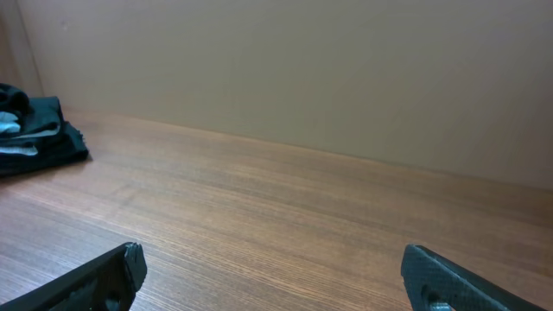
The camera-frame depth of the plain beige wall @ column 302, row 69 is 58 centimeters.
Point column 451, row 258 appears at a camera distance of 35 centimeters.
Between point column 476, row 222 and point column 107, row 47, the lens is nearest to point column 476, row 222.
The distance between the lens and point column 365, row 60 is 53 centimeters.
